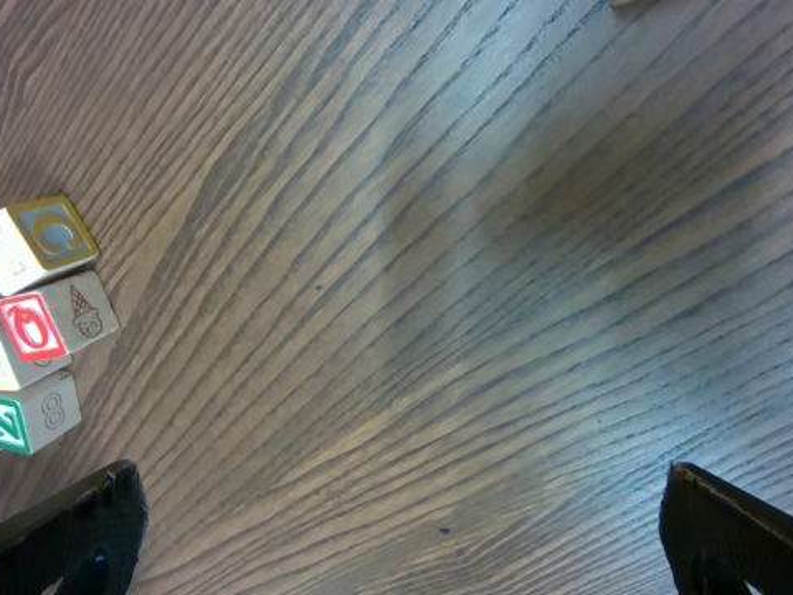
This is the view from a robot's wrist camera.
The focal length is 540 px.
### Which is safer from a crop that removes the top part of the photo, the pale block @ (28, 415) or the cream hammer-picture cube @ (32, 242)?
The pale block.

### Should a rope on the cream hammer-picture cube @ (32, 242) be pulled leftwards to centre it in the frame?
No.

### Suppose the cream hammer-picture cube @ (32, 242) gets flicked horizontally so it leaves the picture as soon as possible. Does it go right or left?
Left.

